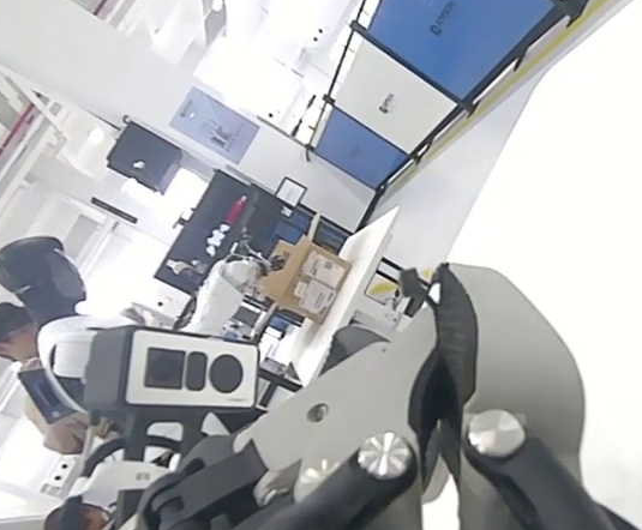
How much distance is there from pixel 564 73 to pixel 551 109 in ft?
0.205

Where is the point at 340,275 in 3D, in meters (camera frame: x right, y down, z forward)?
(0.095, 0.037, 1.791)

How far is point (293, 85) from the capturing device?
6235mm

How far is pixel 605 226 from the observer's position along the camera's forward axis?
314 millimetres

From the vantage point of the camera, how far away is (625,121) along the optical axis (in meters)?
0.360

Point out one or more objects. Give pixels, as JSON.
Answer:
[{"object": "tie", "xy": [409, 293]}]

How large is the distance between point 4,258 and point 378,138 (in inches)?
140.75

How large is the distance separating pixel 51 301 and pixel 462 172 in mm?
2386

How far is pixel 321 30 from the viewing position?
6.152 m

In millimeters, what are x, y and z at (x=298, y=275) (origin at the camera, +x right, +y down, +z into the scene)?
(-37, 38, 1800)

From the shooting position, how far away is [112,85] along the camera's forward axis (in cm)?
521.4

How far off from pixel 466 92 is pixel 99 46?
124.18 inches

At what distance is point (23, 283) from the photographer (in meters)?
1.785

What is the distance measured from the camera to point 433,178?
394.6cm

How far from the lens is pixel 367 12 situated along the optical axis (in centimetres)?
368.1
